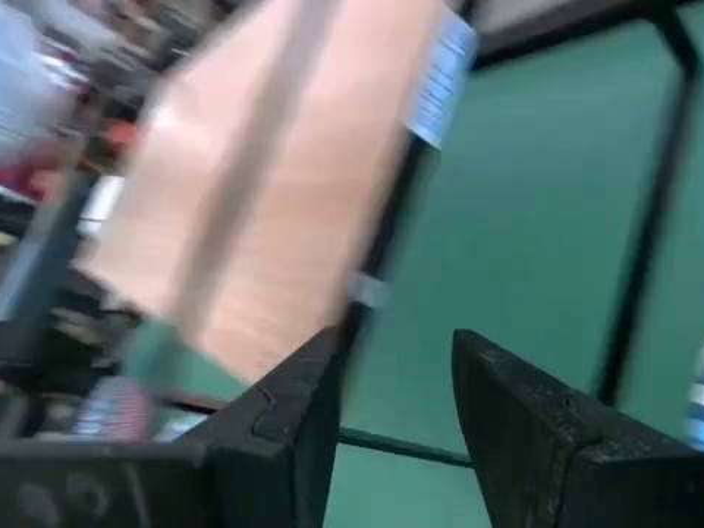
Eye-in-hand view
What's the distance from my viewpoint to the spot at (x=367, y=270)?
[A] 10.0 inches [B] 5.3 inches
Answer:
[B] 5.3 inches
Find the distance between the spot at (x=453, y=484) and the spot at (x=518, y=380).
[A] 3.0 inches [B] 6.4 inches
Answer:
[B] 6.4 inches
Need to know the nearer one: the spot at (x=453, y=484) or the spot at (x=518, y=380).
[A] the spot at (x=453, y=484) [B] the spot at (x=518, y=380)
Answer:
[B] the spot at (x=518, y=380)
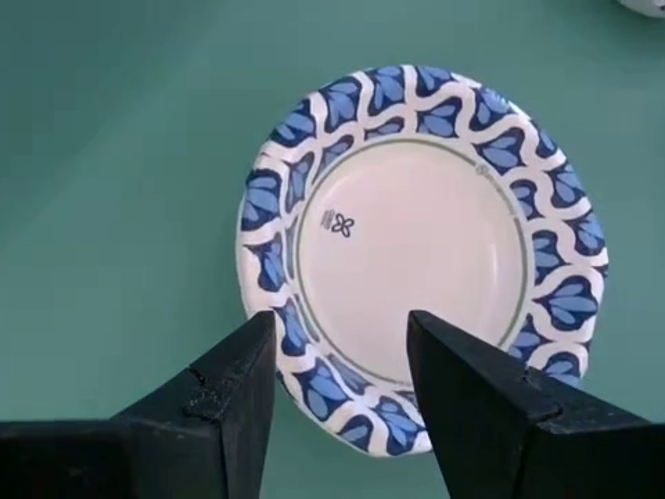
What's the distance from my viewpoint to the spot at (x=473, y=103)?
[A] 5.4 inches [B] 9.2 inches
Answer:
[B] 9.2 inches
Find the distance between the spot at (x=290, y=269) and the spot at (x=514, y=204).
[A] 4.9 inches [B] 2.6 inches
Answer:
[A] 4.9 inches
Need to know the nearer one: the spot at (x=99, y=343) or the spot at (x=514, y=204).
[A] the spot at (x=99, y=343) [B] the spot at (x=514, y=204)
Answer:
[A] the spot at (x=99, y=343)
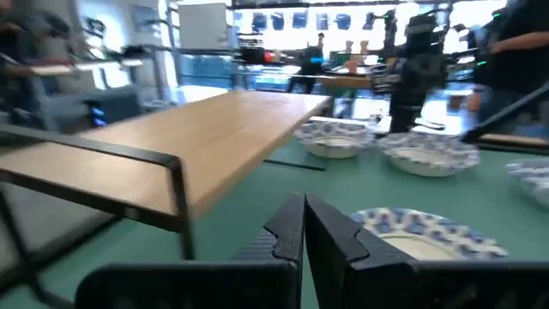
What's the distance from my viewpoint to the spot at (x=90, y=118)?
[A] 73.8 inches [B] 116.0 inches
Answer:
[B] 116.0 inches
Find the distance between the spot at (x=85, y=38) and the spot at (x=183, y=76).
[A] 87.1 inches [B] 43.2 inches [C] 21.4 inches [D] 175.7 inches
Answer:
[B] 43.2 inches
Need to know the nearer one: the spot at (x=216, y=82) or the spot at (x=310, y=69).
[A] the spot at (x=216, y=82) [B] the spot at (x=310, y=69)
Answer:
[B] the spot at (x=310, y=69)
